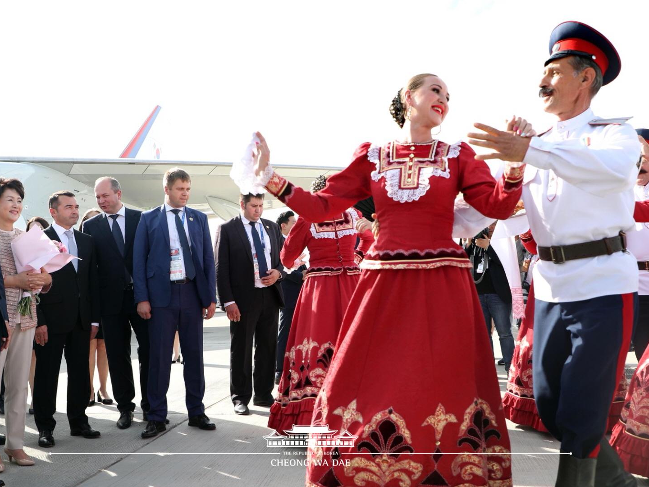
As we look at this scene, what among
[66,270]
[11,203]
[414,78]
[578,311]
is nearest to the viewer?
[578,311]

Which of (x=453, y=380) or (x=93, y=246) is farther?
(x=93, y=246)

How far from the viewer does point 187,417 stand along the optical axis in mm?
5397

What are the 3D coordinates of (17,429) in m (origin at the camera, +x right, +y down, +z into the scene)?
(-1.94, 1.18, 4.15)

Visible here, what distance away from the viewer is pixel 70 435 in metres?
4.89

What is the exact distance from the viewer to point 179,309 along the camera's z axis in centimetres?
519

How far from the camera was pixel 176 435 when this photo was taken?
15.7 ft

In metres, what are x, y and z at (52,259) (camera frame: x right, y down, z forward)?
(-1.71, 0.10, 4.11)

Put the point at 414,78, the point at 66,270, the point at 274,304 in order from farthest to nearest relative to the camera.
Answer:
the point at 274,304 → the point at 66,270 → the point at 414,78

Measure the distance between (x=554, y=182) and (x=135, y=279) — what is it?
3.55m

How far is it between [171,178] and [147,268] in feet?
2.47

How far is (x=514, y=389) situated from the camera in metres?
4.72

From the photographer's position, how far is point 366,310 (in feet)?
9.25

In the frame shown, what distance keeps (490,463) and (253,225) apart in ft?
13.5

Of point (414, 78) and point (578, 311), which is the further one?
point (414, 78)

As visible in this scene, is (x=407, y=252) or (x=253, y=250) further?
(x=253, y=250)

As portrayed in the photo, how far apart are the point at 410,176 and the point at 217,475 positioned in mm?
2044

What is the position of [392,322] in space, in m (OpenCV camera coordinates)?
(0.28, 0.33, 2.79)

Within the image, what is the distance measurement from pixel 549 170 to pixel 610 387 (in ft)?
2.83

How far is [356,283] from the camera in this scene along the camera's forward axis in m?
4.81

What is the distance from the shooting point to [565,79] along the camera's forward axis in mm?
2755

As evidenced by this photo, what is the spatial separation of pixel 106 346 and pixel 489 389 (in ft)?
12.3

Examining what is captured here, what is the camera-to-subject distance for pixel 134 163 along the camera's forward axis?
17.9 meters
